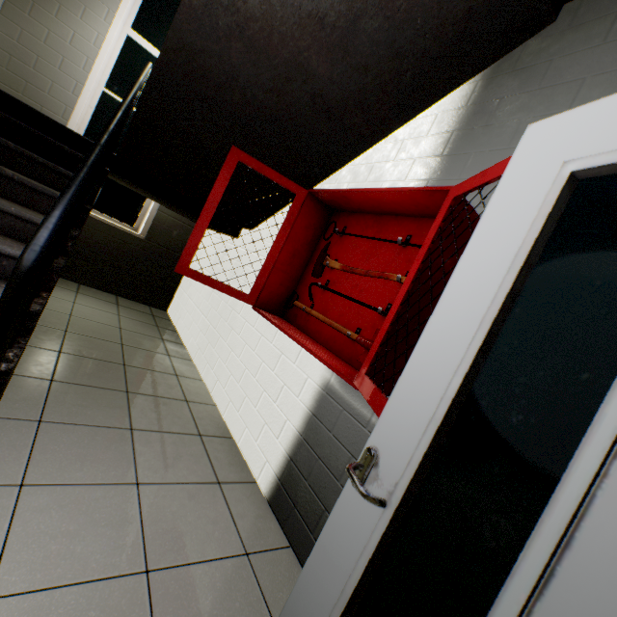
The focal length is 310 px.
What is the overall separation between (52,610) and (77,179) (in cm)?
155

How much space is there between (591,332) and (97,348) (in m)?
3.53

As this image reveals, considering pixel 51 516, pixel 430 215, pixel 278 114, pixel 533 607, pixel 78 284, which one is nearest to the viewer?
pixel 533 607

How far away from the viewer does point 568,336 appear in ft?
2.02

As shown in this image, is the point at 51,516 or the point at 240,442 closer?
the point at 51,516

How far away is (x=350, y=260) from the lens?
2.23 m

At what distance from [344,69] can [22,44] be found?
4.26 m

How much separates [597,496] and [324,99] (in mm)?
2490

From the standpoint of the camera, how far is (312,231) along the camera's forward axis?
8.36 ft

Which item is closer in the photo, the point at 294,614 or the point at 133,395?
the point at 294,614

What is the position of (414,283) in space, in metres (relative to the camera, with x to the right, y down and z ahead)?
(0.49, -0.11, 1.44)

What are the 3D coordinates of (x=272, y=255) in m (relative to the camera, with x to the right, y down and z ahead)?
(-0.28, -0.41, 2.42)

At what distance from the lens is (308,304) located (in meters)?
2.43

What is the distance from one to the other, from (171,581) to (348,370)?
1.22 meters

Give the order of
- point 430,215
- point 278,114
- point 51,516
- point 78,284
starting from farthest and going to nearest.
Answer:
point 78,284, point 278,114, point 430,215, point 51,516

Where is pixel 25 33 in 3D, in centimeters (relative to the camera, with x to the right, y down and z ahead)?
(-332, -323, 362)

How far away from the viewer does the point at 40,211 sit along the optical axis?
2.14 metres

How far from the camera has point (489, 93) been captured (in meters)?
1.82

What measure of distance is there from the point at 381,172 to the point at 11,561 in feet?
9.24

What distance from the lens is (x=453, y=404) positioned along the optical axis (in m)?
0.75

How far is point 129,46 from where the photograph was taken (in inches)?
168

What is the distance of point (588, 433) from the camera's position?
0.50 metres

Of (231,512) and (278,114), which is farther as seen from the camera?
(278,114)
